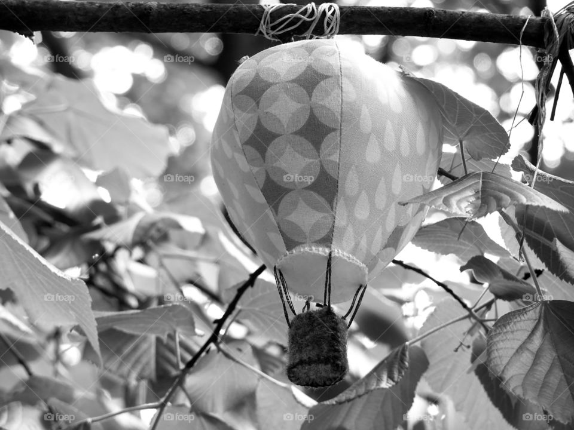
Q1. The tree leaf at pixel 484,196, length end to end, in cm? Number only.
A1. 9.7

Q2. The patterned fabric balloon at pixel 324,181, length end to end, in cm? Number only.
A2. 21.7

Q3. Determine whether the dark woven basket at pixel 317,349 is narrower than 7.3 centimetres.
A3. yes

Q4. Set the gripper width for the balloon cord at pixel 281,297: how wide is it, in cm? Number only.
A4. 0.2

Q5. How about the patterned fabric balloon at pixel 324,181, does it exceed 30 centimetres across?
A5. no

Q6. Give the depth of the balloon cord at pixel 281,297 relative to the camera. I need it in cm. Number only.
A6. 65.1

